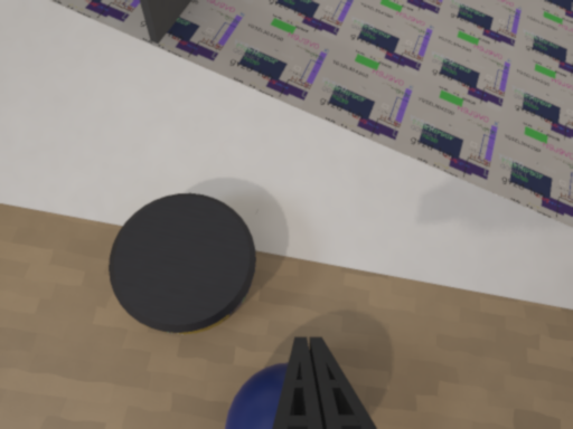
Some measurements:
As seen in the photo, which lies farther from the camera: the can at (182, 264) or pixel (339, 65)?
Pixel (339, 65), by depth.

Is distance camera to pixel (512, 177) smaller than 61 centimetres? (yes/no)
No.

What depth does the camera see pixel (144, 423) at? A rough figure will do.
It's about 20 centimetres away.

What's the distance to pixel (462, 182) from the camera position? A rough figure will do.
29 centimetres, roughly.

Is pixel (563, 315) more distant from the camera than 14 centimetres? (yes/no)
Yes.

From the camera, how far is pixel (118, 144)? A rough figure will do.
Depth: 26 centimetres.

